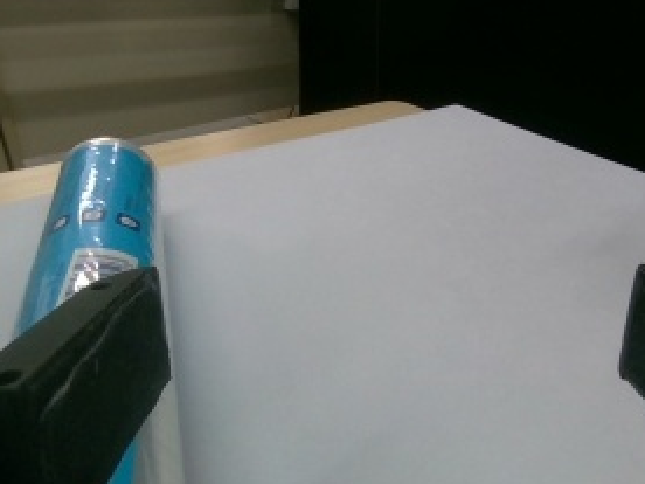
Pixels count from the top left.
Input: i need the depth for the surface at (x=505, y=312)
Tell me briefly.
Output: 294 millimeters or so.
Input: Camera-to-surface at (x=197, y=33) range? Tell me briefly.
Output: Maybe 1562 millimeters.
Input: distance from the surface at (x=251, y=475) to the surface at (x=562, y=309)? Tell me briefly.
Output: approx 209 millimeters
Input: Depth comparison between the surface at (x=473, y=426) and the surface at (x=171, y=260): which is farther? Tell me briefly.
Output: The farther one is the surface at (x=171, y=260).
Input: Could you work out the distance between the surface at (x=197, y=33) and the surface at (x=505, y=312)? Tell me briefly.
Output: It's about 1516 millimeters.
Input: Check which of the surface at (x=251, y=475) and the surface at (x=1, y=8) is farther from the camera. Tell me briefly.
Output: It's the surface at (x=1, y=8).
